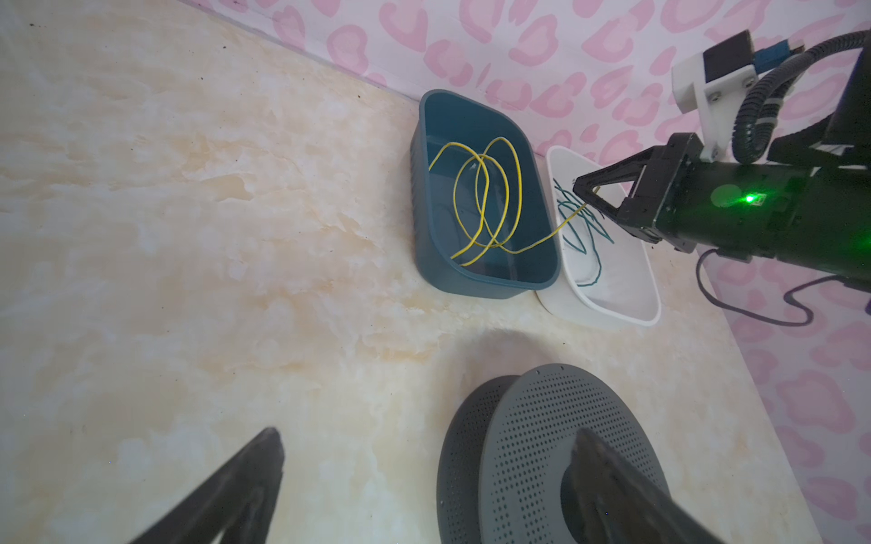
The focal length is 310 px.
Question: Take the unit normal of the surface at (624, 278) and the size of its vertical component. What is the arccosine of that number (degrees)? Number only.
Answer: 84

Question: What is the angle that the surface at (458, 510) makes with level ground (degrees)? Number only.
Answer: 72

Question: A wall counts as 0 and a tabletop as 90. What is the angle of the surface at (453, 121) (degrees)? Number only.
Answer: 8

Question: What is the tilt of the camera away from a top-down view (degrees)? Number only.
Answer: 37

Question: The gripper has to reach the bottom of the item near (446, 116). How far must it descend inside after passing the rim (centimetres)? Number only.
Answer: 6.4

